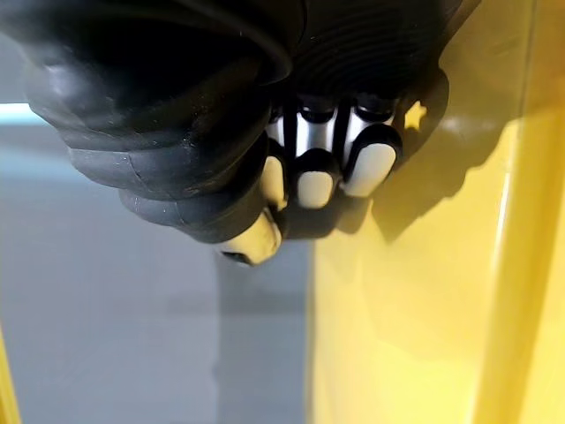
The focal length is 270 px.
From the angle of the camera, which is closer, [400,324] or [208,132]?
[208,132]

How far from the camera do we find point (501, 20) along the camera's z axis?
0.062m

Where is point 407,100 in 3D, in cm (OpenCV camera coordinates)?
(5.6, -5.2, 11.4)

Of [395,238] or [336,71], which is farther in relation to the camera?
[395,238]

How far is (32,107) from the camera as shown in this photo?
61 millimetres

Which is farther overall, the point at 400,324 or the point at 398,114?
the point at 400,324

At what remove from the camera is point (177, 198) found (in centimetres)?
7.6

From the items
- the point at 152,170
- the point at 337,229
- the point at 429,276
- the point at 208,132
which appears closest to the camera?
the point at 208,132

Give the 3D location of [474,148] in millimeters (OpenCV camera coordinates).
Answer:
(60, -22, 81)

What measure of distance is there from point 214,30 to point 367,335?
0.189 metres

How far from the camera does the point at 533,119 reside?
0.064 metres

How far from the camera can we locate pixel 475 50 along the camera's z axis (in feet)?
0.230

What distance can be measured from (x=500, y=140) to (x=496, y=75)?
17 millimetres

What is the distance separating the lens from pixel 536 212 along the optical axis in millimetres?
68

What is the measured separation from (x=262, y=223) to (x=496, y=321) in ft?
0.262

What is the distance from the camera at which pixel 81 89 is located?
0.054 meters

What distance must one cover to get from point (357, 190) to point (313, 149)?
0.074ft

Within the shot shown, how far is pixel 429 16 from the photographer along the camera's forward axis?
0.081m

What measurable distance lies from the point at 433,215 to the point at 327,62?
65mm

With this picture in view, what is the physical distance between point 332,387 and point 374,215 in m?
0.154

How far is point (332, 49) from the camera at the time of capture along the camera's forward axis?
0.077 meters

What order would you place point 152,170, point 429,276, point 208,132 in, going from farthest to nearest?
point 429,276 > point 152,170 > point 208,132

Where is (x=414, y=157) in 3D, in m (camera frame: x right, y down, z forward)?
(0.057, -0.027, 0.110)
